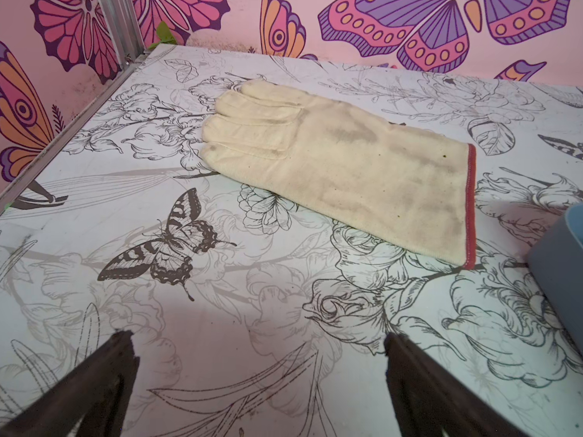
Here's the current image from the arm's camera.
The real-world length of the cream work glove comes to approximately 240 mm.
